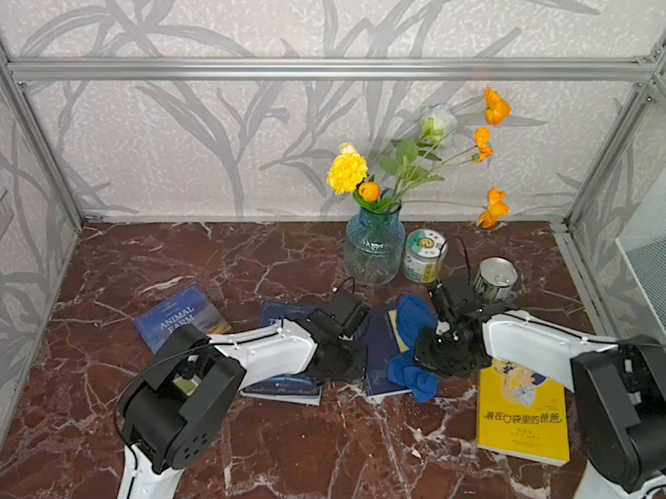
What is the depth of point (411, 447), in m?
0.893
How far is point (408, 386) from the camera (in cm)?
93.1
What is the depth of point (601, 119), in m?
1.067
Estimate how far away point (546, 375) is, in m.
0.606
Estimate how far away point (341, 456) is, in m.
0.883
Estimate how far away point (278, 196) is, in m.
1.228
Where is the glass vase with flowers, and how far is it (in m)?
(375, 241), 1.042 m
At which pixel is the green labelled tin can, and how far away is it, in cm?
(426, 247), 106.8 cm
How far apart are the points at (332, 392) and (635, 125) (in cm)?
79.9
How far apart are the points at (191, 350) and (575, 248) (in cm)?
103.4
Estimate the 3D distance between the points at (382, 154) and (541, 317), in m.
0.478
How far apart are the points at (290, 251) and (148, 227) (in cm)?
34.8
